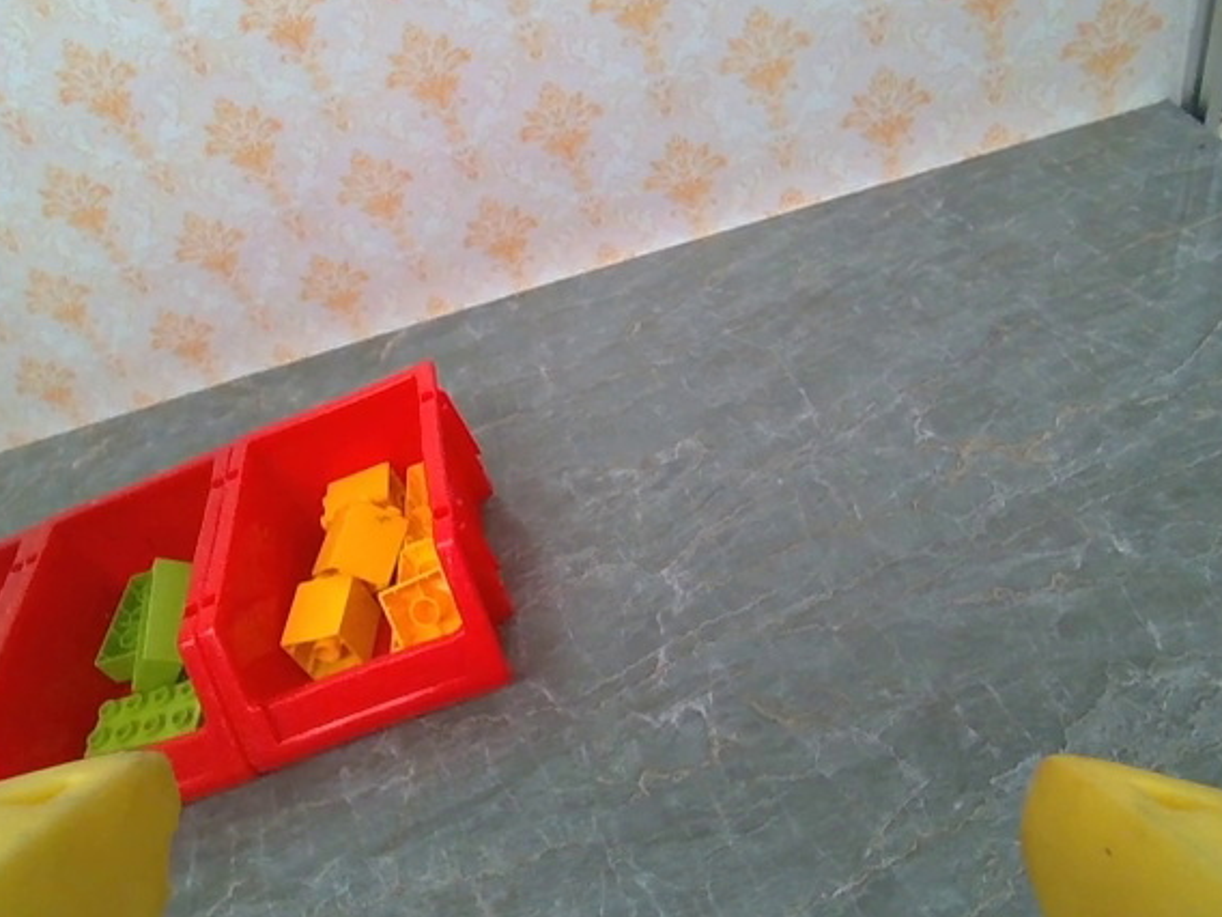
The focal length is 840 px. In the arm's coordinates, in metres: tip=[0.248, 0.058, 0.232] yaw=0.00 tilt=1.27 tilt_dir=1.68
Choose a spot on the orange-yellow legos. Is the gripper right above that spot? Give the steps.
Orange-yellow legos: pixel (360, 582)
Spot straight below the gripper: below the picture
Offset right in the picture ≈ -0.197 m
Offset up in the picture ≈ 0.225 m
Picture right, in the arm's axes = (cos(yaw), sin(yaw)) = (cos(0.00), sin(0.00)) = (1.000, 0.000)
Picture up, in the arm's axes = (-sin(yaw), cos(yaw)) = (0.000, 1.000)
Move = offset right × picture right + offset up × picture up = -0.197 × (1.000, 0.000) + 0.225 × (0.000, 1.000) = (-0.197, 0.225) m
New position = tip + move = (0.248, 0.058) + (-0.197, 0.225) = (0.051, 0.283) m
Length of the move = √((-0.197)² + 0.225²) = 0.299 m
Lined up (within 0.02 m)? 0.299 ≥ 0.02, so no
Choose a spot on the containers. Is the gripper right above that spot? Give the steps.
Containers: pixel (366, 709)
Spot straight below the gripper: below the picture
Offset right in the picture ≈ -0.173 m
Offset up in the picture ≈ 0.147 m
Picture right, in the arm's axes = (cos(yaw), sin(yaw)) = (cos(0.00), sin(0.00)) = (1.000, 0.000)
Picture up, in the arm's axes = (-sin(yaw), cos(yaw)) = (0.000, 1.000)
Move = offset right × picture right + offset up × picture up = -0.173 × (1.000, 0.000) + 0.147 × (0.000, 1.000) = (-0.173, 0.147) m
New position = tip + move = (0.248, 0.058) + (-0.173, 0.147) = (0.075, 0.205) m
Length of the move = √((-0.173)² + 0.147²) = 0.227 m
Lined up (within 0.02 m)? 0.227 ≥ 0.02, so no
